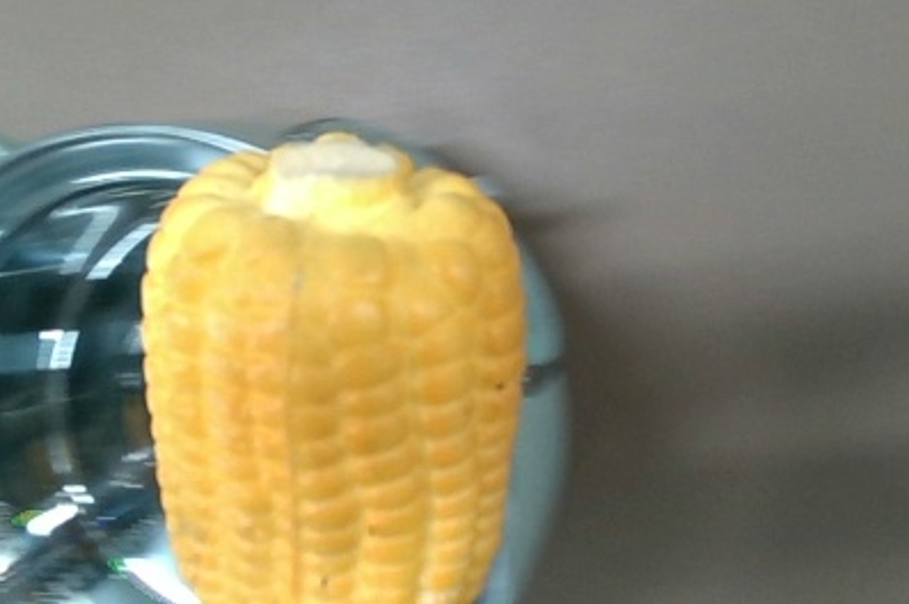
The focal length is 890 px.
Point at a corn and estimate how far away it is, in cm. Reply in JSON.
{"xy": [333, 289], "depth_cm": 9.5}
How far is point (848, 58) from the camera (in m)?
0.34
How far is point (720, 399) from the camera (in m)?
0.36
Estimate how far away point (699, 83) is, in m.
0.35
